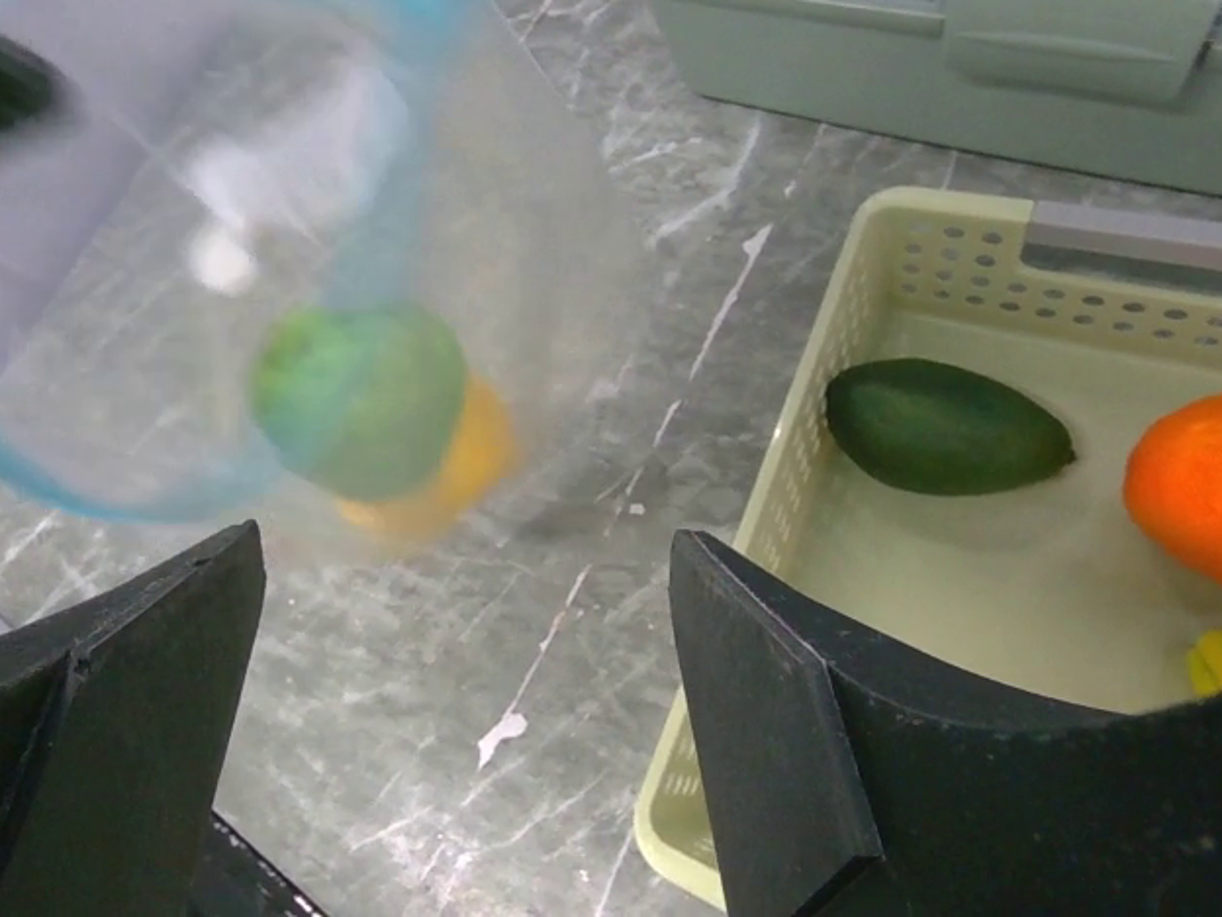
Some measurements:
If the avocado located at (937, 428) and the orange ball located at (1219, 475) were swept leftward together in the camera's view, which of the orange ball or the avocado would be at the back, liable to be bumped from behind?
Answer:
the orange ball
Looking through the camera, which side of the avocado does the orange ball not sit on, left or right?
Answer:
left
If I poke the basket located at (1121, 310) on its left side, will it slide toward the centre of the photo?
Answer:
no
